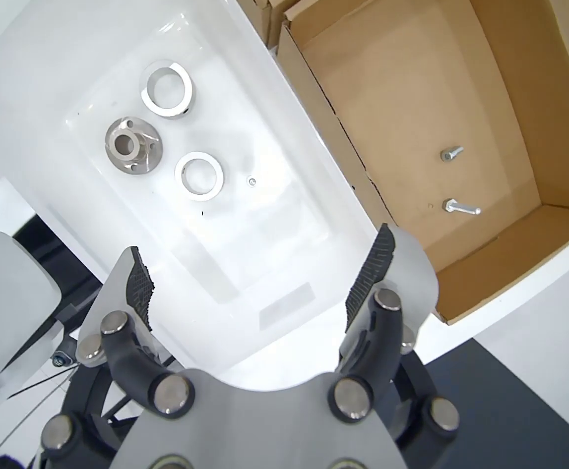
farther from camera: the flanged hub at (132,145) or the short bolt at (451,153)?
=> the short bolt
farther from camera: the point at (357,267) or the small nut at (252,181)?
=> the point at (357,267)
farther from camera: the point at (146,87) or the point at (400,134)?
=> the point at (400,134)
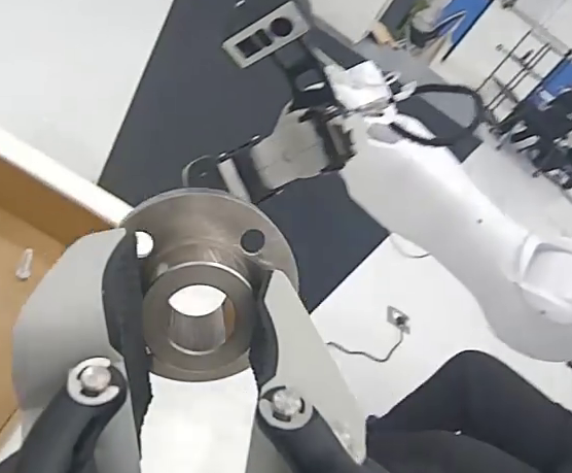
farther from camera: the flanged hub at (200,226) or the point at (226,440)?
=> the point at (226,440)
farther from camera: the point at (517,397) or the point at (101,72)?
=> the point at (101,72)
farther from camera: the point at (130,117) or the point at (430,3)?
=> the point at (430,3)
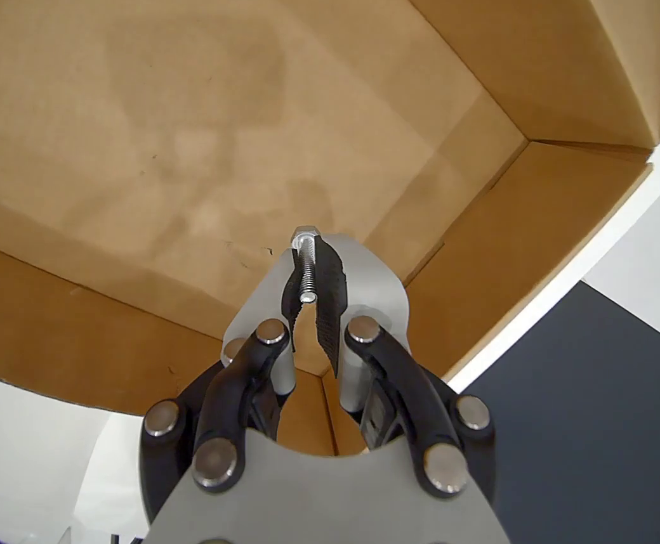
farther from camera: the point at (477,362) or the point at (269,30)?
=> the point at (477,362)
farther from camera: the silver threaded bolt at (306,269) or the point at (278,297)?
=> the silver threaded bolt at (306,269)
farther from camera: the point at (13,514) or the point at (396,11)?
=> the point at (13,514)
